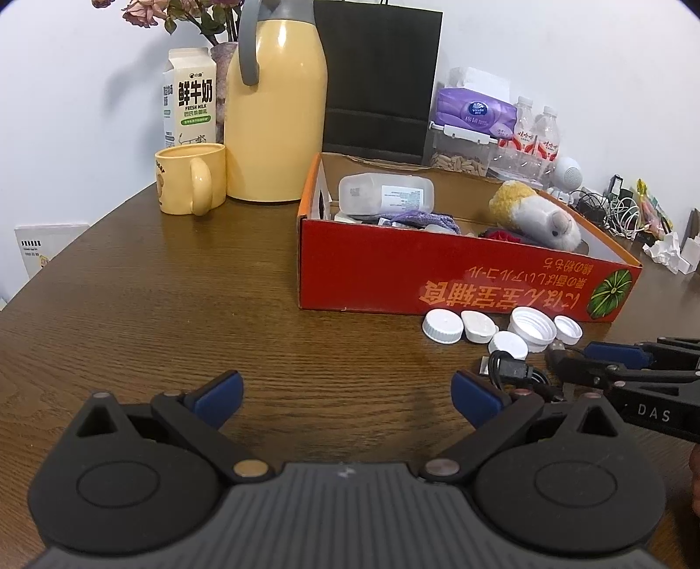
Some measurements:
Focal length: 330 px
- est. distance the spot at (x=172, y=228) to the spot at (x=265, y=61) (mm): 227
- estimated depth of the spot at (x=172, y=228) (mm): 334
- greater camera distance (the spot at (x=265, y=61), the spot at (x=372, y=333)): spot at (x=265, y=61)
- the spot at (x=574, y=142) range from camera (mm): 568
